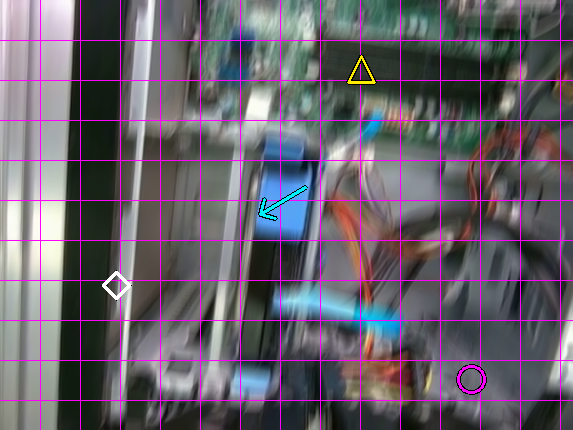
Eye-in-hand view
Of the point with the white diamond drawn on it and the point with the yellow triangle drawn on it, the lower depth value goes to the point with the white diamond drawn on it.
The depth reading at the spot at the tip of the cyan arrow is eighteen centimetres.
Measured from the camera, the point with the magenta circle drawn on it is twenty-five centimetres away.
